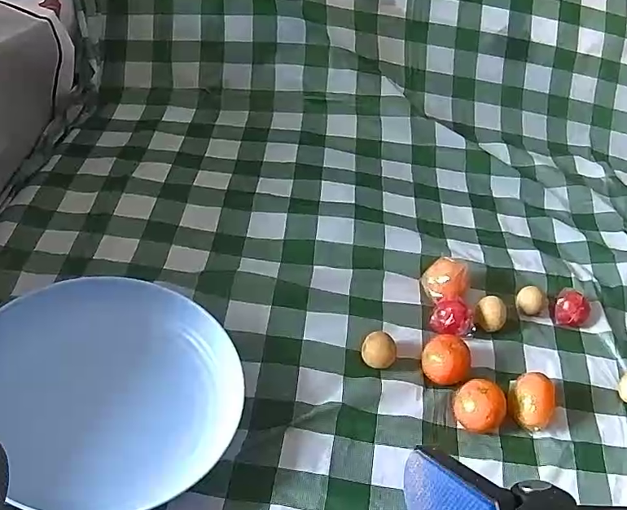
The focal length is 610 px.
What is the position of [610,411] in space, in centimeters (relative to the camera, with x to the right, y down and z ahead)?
(24.2, 11.7, 43.6)

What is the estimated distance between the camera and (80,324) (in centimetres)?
41.3

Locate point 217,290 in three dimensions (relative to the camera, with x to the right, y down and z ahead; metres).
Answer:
(-0.076, 0.028, 0.473)

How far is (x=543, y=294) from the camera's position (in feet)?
1.620

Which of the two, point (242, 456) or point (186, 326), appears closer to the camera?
point (242, 456)

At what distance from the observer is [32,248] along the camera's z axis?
0.480m

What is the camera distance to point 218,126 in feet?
2.147

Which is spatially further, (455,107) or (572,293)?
(455,107)

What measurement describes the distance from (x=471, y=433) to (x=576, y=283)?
0.205 meters

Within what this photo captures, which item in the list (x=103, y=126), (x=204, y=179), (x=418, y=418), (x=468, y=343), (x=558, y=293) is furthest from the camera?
(x=103, y=126)

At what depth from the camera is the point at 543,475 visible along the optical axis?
38.3cm

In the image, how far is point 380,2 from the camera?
65.0 cm

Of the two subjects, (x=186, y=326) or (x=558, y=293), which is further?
(x=558, y=293)

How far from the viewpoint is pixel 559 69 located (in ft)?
2.173

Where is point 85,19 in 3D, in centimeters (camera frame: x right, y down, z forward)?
(-24.4, -26.8, 61.2)

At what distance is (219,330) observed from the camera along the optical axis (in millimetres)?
413

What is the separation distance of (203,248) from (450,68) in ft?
1.202

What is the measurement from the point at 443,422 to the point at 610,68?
1.634 feet

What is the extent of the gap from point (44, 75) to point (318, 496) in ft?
1.537

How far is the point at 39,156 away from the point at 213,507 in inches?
16.06

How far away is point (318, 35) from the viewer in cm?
65.8

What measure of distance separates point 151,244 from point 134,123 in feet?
0.678

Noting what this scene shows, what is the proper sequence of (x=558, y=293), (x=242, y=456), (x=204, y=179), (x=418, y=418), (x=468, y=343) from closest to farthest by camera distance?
(x=242, y=456) < (x=418, y=418) < (x=468, y=343) < (x=558, y=293) < (x=204, y=179)
